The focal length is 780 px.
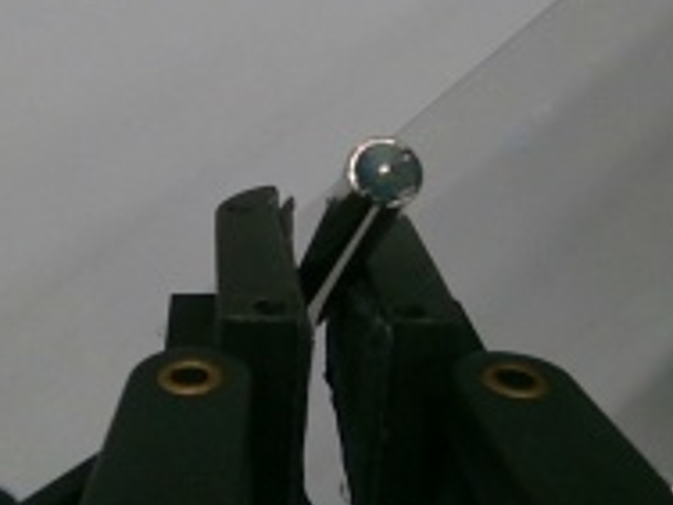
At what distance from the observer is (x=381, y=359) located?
0.277ft

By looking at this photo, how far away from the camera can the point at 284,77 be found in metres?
0.27

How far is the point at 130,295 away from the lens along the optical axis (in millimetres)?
229

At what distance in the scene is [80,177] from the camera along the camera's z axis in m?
0.25

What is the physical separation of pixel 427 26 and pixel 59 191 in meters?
0.14

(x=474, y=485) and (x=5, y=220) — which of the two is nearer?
(x=474, y=485)

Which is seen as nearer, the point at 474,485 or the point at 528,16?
the point at 474,485

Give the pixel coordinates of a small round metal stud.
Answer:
(384, 170)

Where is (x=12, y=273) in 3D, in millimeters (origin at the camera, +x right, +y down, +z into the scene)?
(-101, 7, 231)

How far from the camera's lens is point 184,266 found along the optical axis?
0.23 m

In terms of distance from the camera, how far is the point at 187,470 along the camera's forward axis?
6.1cm

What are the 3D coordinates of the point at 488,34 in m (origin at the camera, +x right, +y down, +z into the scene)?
(0.053, -0.078, 0.283)

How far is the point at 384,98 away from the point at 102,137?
98mm

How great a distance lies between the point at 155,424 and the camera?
66 millimetres

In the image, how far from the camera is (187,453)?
0.06 meters

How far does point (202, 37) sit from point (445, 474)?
22.9 cm

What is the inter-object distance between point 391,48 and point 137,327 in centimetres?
13.4

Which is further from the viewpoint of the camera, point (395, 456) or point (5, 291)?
point (5, 291)
